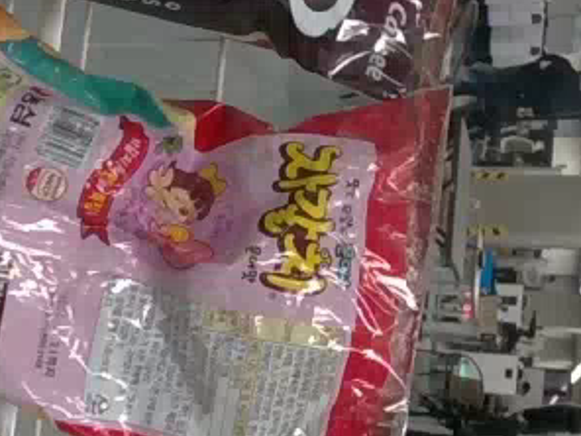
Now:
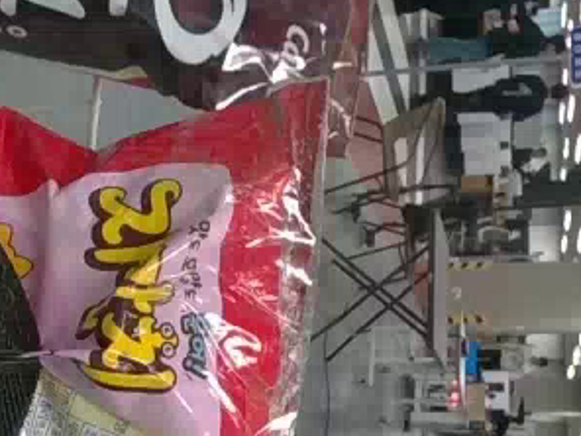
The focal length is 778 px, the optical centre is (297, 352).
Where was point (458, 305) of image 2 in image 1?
[476, 216]
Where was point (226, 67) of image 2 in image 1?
[340, 38]
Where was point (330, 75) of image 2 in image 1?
[423, 46]
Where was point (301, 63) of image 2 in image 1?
[399, 35]
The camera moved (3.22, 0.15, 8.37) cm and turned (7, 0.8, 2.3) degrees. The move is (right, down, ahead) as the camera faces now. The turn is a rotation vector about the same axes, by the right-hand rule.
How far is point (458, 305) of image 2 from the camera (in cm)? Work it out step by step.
In image 1: (476, 216)
Lens distortion: small
Without the rotation = (476, 216) rotated by (-7, -0.8, -2.3) degrees = (459, 306)
Shift in x = 459 - 458 = 1 px, too small to triangulate
Depth by eye ~ 587.5 cm
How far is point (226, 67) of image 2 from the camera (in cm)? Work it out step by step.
In image 1: (340, 38)
Lens distortion: small
Without the rotation = (340, 38) rotated by (-7, -0.8, -2.3) degrees = (317, 143)
Shift in x = 317 - 226 = 91 px
Pixels from centre = 317 - 297 = 20 px
Depth = (focal length * move right - pixels from centre * move ahead) / shift = (778 * 3.22 - 20 * 8.37) / 91 = (2505.16 - 167.4) / 91 = 2337.76 / 91 = 25.7 cm
